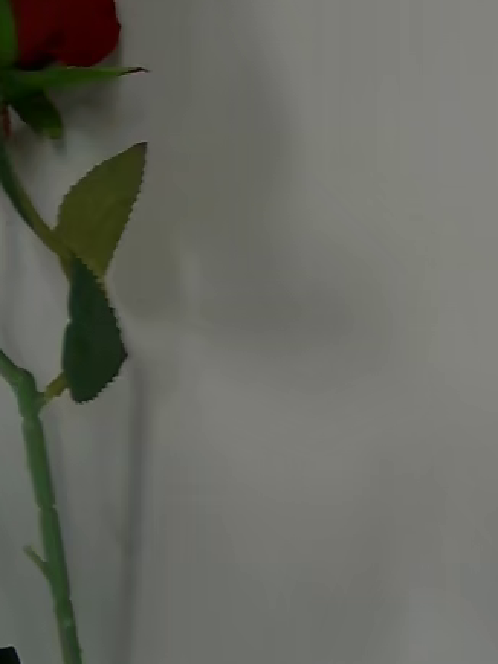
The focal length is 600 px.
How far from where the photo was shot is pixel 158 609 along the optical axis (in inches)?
8.13

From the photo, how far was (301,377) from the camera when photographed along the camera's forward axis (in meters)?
0.186

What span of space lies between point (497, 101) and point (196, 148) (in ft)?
0.286

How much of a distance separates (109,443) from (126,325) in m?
0.041

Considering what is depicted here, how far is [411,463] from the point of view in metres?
0.181

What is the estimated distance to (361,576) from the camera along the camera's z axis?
189 mm

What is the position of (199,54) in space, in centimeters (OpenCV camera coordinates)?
(-1.4, -8.2, 18.3)

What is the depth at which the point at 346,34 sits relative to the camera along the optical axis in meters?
0.173

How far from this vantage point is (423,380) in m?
0.178

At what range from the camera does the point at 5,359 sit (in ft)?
0.669

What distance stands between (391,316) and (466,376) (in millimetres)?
28

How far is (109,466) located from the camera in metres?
0.204

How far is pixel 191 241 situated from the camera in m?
0.190

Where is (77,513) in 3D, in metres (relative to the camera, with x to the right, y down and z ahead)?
(-0.060, 0.064, 0.209)

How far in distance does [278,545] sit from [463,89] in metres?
0.149

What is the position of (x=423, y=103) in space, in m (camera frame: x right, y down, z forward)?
(0.049, -0.064, 0.170)

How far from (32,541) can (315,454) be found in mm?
109

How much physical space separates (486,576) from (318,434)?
69 mm
